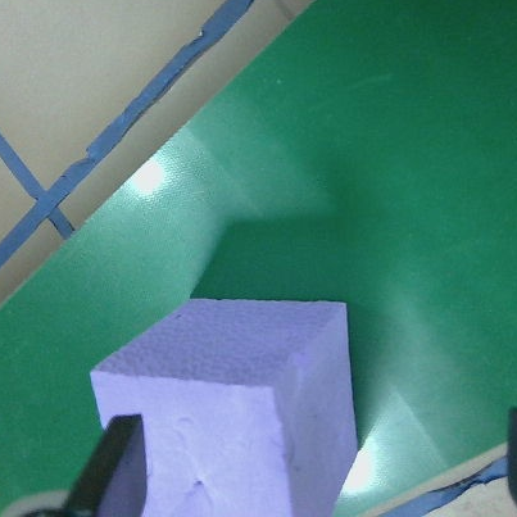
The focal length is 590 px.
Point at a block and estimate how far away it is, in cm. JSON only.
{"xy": [240, 389], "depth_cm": 15.8}
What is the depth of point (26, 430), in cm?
26.8
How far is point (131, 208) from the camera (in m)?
0.219
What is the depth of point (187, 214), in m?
0.213
